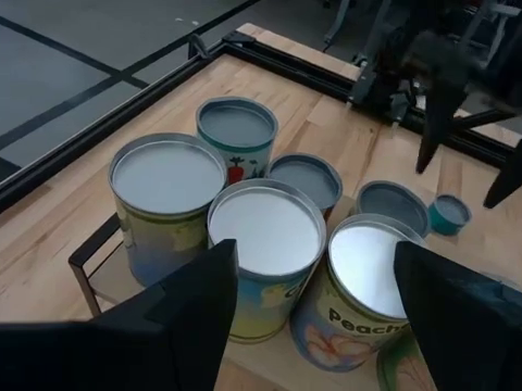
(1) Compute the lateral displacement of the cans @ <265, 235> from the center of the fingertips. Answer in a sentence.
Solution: With respect to the gripper tips, the lateral displacement of the cans @ <265, 235> is 23 millimeters left.
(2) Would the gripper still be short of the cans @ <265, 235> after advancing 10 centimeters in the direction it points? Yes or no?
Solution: No
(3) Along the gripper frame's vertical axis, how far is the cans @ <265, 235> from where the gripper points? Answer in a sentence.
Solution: For the arm to point straight at the cans @ <265, 235>, its up/down shift in the tool frame is 24 millimeters down.
